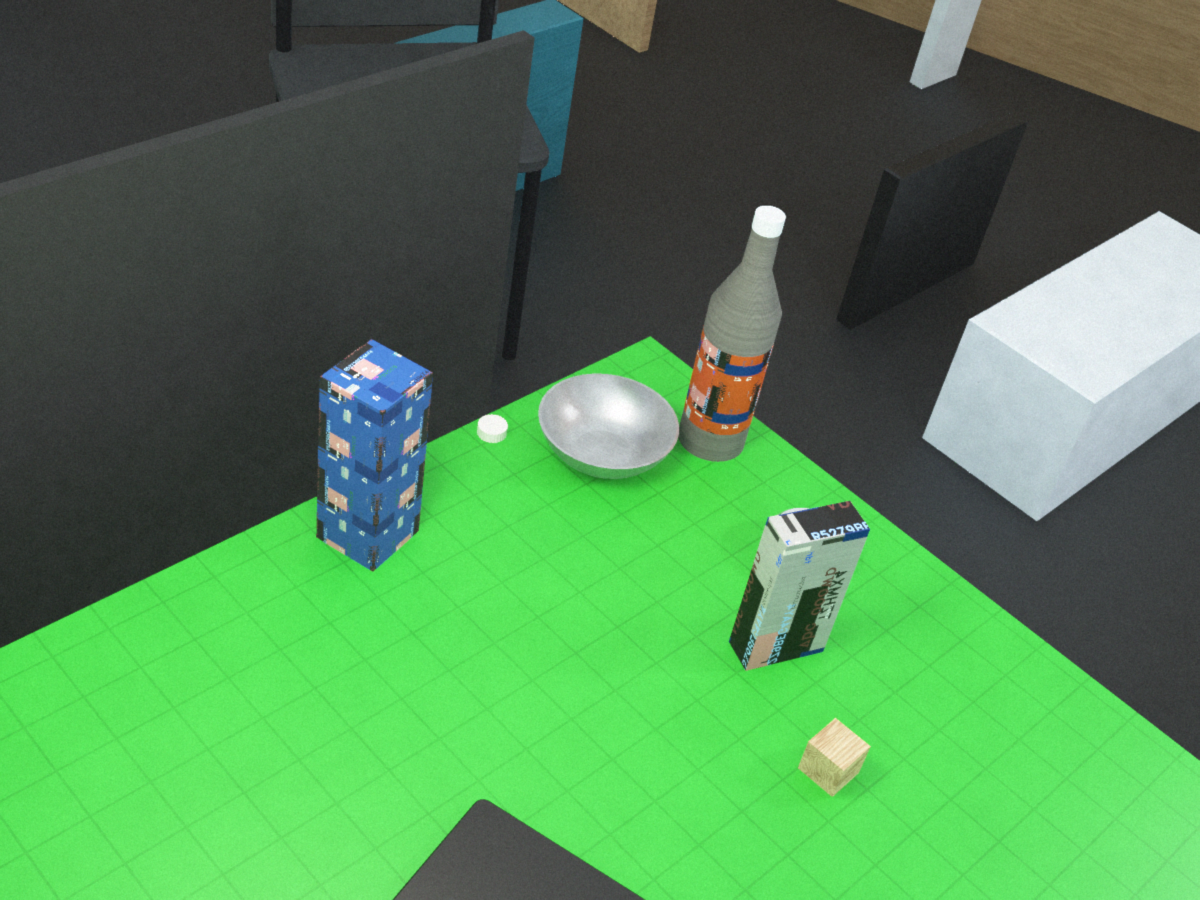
How much farther from the viewer is the spot at (899, 609) than the cube at (833, 757), in metres? 0.20 meters
Distance of the bowl at (608, 425) from the lens, in metres? 1.65 meters
From where this photo was taken, how far away is the bottle at (734, 349), in metres? 1.53 meters
Looking at this photo, is the spot at (555, 431) or the box at (797, 584) farther from where the picture was taken? the spot at (555, 431)
Give the depth of the spot at (723, 415) relative to the camera. (in metres) 1.59 meters
What's the camera's distance to the spot at (641, 421), in metres? 1.64 meters
Along the viewing direction, how far away is the spot at (438, 428), in metres? 2.08 meters
Can you tell how far the spot at (105, 45) is from the camera, in metres? 3.53 meters
